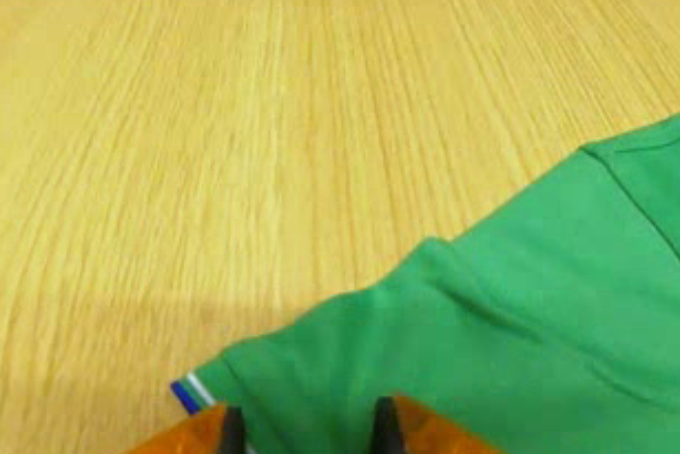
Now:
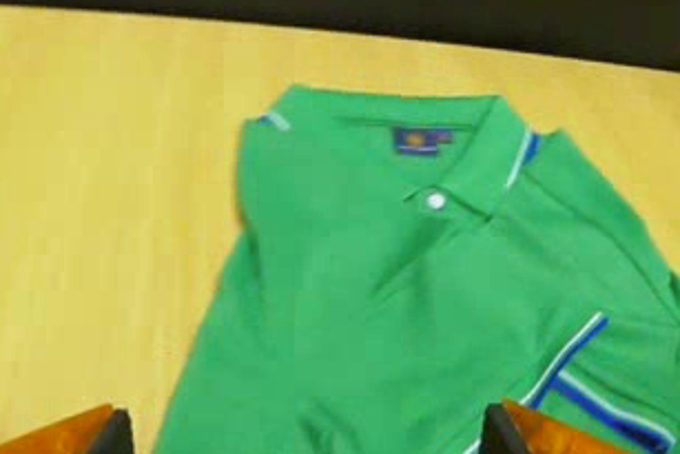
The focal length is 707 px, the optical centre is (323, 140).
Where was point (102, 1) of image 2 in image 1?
out of view
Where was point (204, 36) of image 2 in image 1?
out of view
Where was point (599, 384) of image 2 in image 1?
out of view
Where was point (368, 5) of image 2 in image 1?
out of view
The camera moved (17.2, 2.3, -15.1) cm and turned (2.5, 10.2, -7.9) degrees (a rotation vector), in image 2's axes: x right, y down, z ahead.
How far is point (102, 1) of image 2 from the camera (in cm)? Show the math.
Same point in image 1: out of view, so can't triangulate
Depth ≈ 52.4 cm
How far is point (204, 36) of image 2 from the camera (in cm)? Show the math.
Same point in image 1: out of view, so can't triangulate
Depth ≈ 51.5 cm
